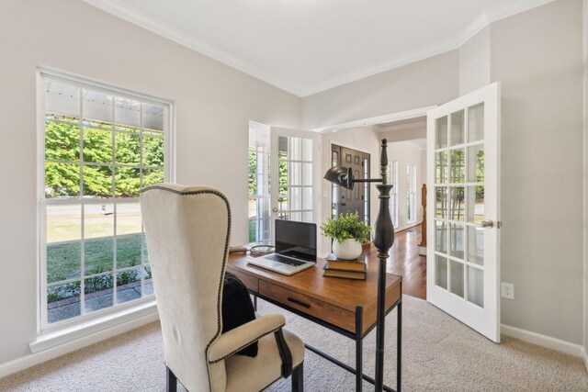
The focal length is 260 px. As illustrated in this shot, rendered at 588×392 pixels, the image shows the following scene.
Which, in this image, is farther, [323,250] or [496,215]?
[323,250]

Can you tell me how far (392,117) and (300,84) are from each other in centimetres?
144

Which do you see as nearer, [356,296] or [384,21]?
[356,296]

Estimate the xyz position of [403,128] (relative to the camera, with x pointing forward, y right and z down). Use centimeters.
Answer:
(596, 251, -156)

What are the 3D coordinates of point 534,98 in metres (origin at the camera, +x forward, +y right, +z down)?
(2.09, 1.92, -0.78)

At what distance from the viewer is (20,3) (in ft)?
5.83

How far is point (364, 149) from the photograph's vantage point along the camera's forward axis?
6.08 m

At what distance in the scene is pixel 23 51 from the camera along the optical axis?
5.86 feet

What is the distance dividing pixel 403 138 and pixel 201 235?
19.8ft

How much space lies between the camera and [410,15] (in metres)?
2.29

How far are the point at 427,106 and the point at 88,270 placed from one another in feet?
11.9

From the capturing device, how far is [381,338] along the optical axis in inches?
42.8

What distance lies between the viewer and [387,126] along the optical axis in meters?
6.12

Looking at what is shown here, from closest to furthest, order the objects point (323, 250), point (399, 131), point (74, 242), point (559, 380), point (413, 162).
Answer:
point (559, 380)
point (74, 242)
point (323, 250)
point (399, 131)
point (413, 162)

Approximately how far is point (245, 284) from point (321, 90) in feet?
10.2

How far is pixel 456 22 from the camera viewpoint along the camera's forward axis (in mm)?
2385

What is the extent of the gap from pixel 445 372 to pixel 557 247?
1310 millimetres

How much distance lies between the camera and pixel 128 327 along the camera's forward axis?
2.28 metres

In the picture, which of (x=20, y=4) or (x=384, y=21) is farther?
(x=384, y=21)

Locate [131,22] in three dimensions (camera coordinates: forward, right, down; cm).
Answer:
(229, -142, -152)

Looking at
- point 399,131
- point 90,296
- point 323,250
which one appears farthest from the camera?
point 399,131

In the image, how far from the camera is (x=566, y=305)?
199 centimetres

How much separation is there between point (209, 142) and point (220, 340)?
7.62ft
